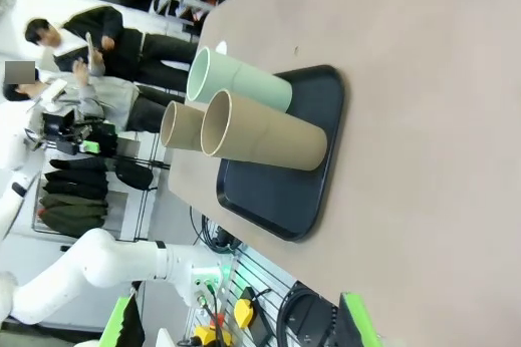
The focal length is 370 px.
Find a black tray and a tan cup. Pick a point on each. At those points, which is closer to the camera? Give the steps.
Black tray: pixel (278, 198), depth ≈ 58.2 cm
Tan cup: pixel (242, 129), depth ≈ 42.0 cm
Depths: 42.0 < 58.2
Answer: tan cup
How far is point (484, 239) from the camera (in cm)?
27.2
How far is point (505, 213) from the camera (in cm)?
25.6
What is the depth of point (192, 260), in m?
0.995
